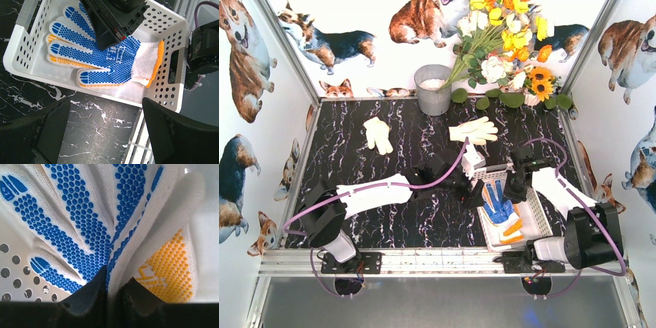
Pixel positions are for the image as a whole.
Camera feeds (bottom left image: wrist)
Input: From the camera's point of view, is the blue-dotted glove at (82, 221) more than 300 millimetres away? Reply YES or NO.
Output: NO.
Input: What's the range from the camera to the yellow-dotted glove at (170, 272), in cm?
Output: Looks like 15.3 centimetres.
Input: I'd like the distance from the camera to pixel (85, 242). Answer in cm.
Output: Roughly 14.3 centimetres.
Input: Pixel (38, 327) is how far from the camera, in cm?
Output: About 3.1 centimetres from the camera.
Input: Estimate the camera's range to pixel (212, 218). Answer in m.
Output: Maybe 0.136 metres.
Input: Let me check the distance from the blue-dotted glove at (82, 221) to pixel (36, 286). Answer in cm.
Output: That's roughly 10.4 centimetres.
